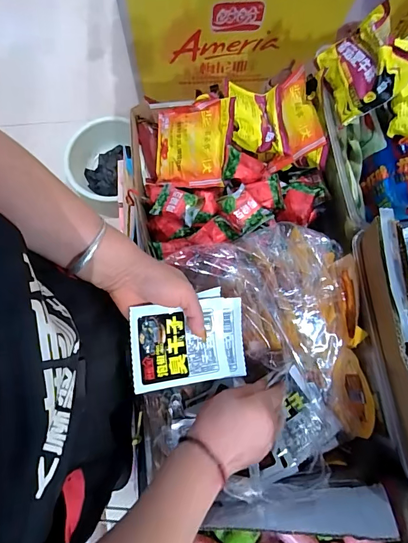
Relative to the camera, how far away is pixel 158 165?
584 millimetres

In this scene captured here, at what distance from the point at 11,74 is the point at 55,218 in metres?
1.682

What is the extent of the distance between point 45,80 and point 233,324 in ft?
5.452

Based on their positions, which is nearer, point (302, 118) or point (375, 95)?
point (375, 95)

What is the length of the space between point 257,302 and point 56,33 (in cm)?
161.8

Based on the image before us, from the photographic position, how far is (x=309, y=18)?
91.4 cm

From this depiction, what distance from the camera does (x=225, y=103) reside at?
1.770 feet

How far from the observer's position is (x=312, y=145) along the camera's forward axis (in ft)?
1.748

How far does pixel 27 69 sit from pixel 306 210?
1.628m

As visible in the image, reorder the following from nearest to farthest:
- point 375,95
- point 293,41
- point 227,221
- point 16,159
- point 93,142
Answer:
1. point 16,159
2. point 375,95
3. point 227,221
4. point 293,41
5. point 93,142

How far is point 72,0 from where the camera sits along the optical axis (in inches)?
56.80

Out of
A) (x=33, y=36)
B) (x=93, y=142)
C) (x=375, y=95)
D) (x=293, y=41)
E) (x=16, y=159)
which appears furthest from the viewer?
(x=33, y=36)

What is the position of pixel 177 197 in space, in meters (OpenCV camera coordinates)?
(-0.039, -0.110, 0.537)

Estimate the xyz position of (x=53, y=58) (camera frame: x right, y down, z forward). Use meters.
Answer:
(-0.658, -0.931, 1.535)

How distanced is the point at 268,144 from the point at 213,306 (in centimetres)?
28.7

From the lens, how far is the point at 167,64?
41.11 inches

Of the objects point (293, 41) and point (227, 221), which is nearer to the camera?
point (227, 221)

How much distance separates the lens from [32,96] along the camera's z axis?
1.669 m

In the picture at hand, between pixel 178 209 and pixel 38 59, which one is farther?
pixel 38 59

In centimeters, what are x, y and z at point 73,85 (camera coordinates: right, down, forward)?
(-59.9, -85.4, 161.9)

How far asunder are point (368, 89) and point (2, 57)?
5.669 feet

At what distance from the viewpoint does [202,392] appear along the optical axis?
1.726ft

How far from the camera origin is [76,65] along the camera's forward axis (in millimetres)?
1541
